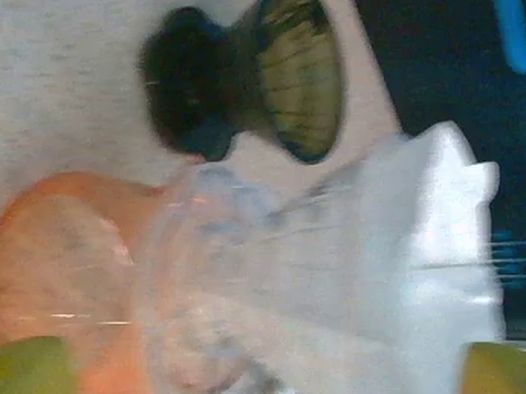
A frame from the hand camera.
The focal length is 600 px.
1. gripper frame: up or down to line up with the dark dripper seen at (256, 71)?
down
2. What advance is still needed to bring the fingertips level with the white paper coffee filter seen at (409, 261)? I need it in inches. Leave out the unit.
2.1
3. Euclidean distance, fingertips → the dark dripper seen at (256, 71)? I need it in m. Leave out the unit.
0.221
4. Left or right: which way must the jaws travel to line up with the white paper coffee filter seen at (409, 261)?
right
